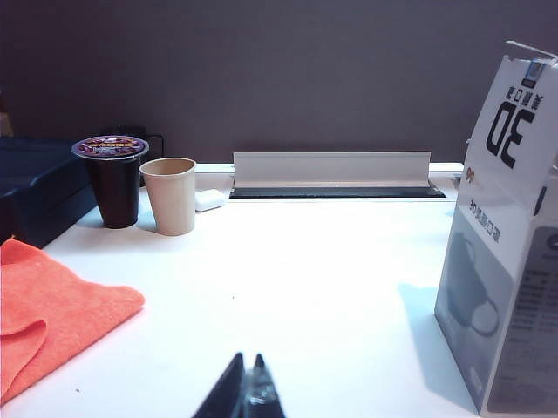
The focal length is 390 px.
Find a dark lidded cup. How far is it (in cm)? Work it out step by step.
Location: (111, 178)
Opposite edges: (110, 135), (110, 228)
Apparent span = 228 - 135 = 93 px
Real span ≈ 13.3 cm
Depth = focal length * real span / apparent span = 390 * 13.3 / 93 = 55.8 cm
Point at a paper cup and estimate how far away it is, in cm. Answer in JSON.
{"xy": [171, 195], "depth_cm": 51.8}
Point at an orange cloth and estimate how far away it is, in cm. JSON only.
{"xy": [52, 305], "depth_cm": 40.1}
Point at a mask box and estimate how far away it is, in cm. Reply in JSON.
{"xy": [510, 252], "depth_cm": 25.1}
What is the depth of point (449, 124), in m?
0.75
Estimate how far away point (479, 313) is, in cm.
29.5
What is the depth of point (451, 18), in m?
0.67
